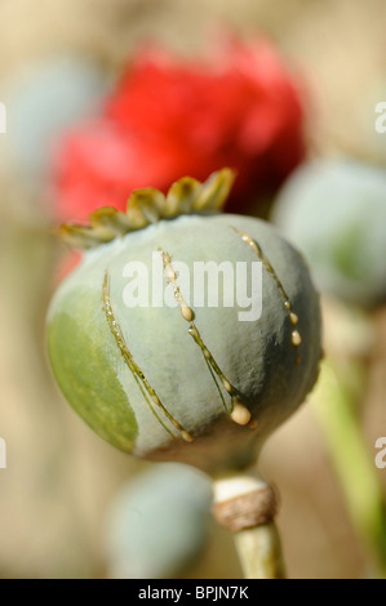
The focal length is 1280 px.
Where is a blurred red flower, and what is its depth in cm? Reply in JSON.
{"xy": [185, 130], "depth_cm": 36.2}
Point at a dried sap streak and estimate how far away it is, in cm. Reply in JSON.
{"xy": [208, 357], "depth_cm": 22.4}
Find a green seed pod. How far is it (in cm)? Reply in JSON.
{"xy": [185, 342], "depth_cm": 22.3}
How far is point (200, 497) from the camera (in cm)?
40.7
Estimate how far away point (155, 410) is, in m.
0.228
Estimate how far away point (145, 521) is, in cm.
39.7
